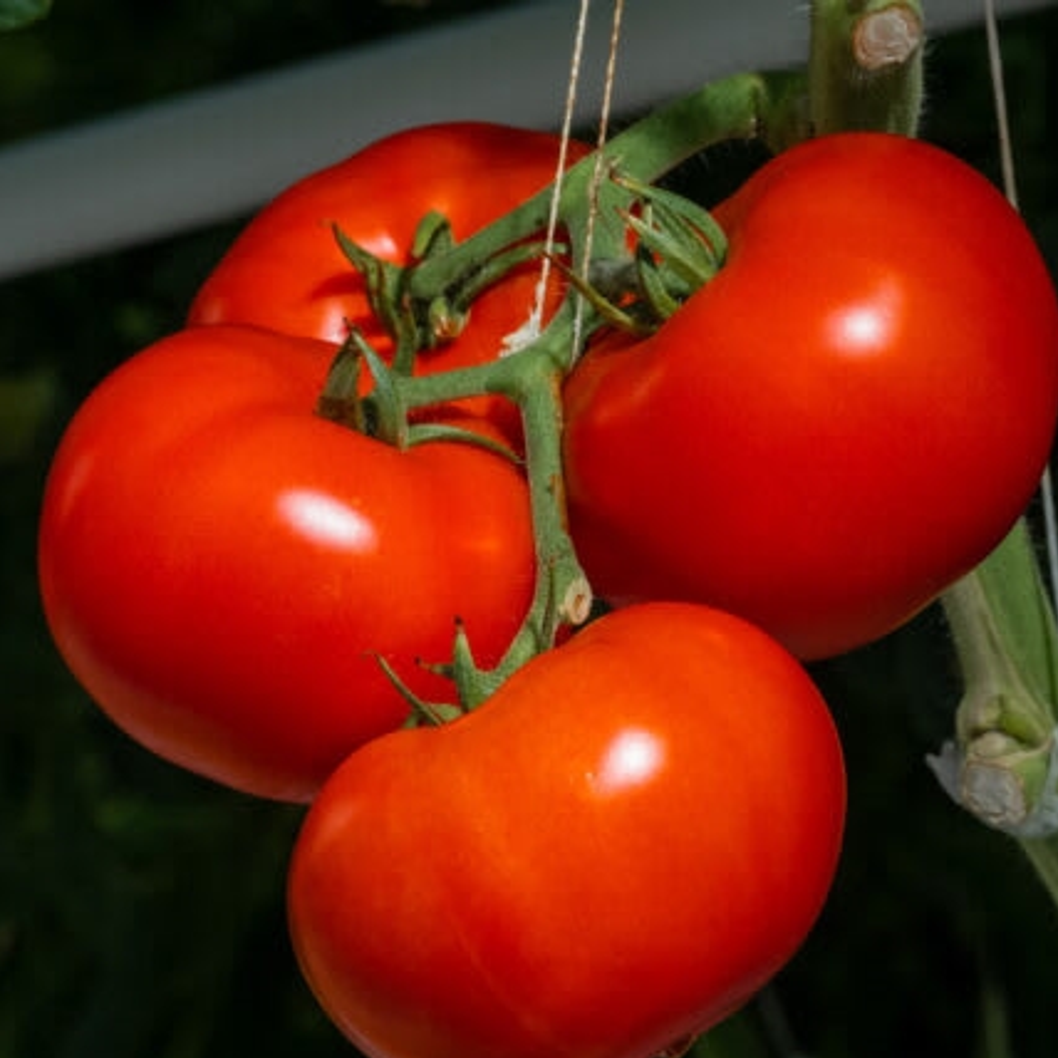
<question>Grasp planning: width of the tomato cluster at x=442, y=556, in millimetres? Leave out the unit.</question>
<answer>132</answer>
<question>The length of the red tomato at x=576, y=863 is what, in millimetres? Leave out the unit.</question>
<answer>78</answer>
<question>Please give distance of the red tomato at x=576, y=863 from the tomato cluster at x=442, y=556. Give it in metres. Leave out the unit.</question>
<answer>0.05</answer>
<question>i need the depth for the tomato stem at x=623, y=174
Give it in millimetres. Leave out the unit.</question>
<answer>513</answer>
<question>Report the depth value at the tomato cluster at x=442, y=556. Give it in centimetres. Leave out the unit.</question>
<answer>51</answer>
